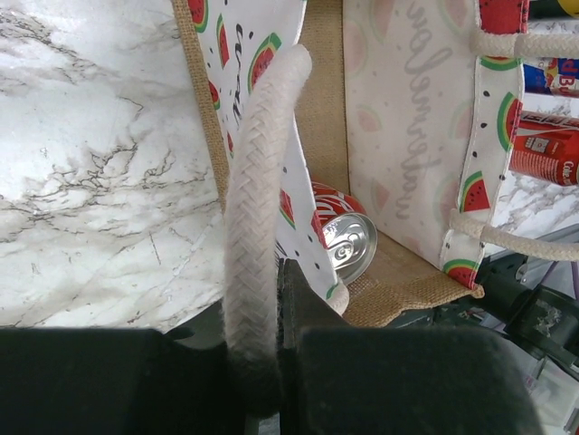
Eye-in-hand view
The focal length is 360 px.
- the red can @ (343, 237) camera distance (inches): 8.7
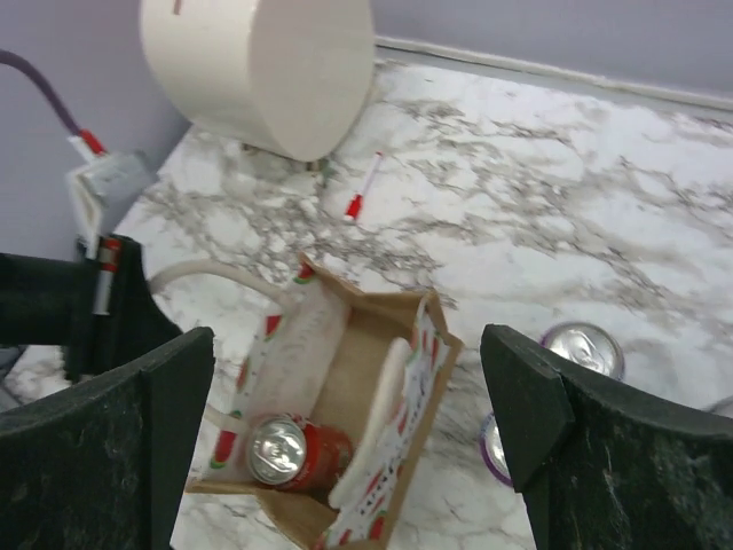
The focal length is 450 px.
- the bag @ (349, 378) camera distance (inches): 19.8
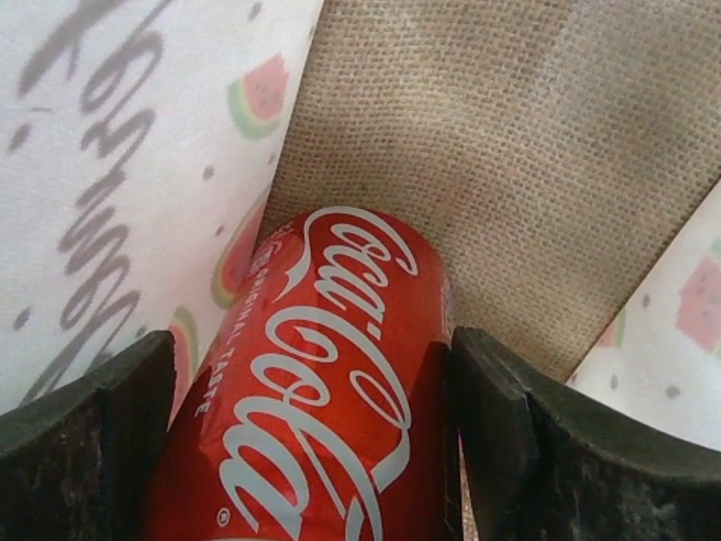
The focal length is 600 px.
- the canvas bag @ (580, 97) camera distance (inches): 6.2
